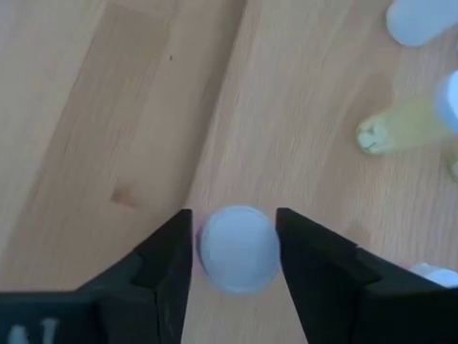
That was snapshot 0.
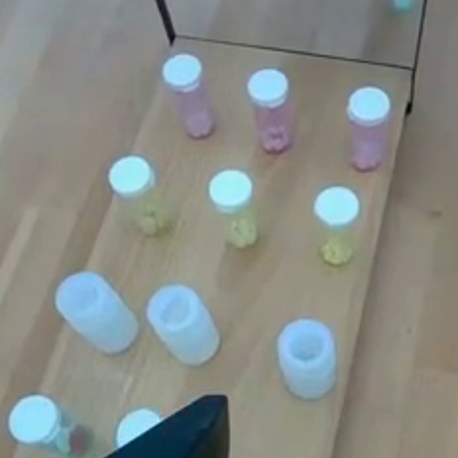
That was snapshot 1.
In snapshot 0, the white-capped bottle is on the right.
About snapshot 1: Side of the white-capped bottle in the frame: left.
